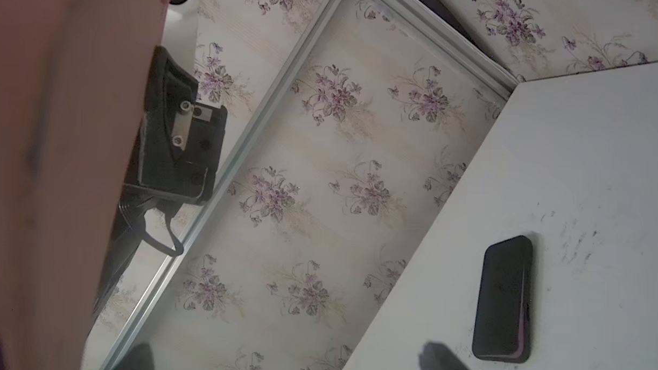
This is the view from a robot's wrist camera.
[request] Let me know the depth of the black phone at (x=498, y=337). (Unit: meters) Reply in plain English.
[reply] The distance between the lens and the black phone at (x=498, y=337) is 0.434 meters.
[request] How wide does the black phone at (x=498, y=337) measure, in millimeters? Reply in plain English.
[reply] The black phone at (x=498, y=337) has a width of 63 millimeters.
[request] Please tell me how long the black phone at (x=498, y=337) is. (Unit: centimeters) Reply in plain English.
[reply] The span of the black phone at (x=498, y=337) along its longest direction is 14.7 centimeters.
